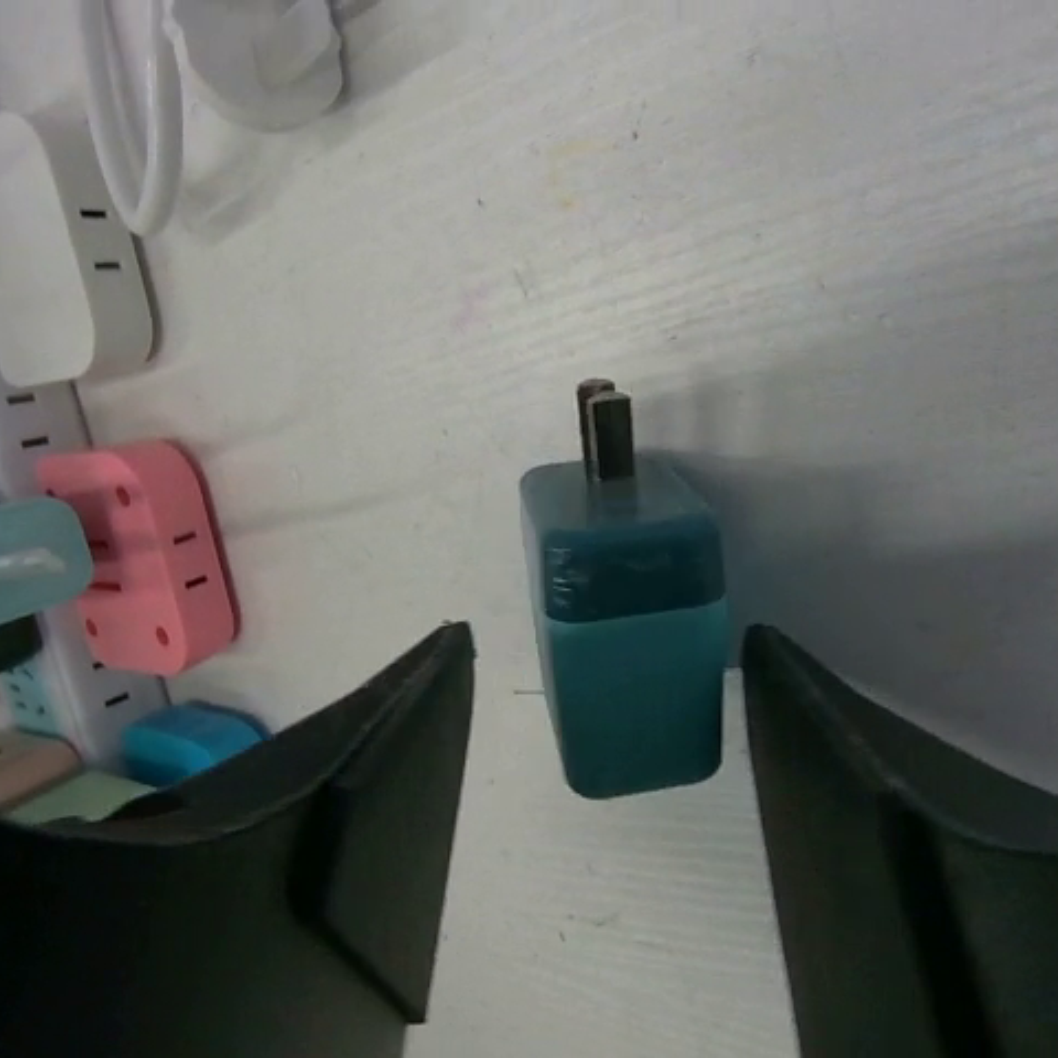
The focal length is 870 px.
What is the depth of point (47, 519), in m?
0.214
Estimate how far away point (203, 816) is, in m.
0.069
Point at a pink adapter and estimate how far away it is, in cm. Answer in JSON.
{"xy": [153, 607], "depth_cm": 23.7}
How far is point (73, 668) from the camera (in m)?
0.262
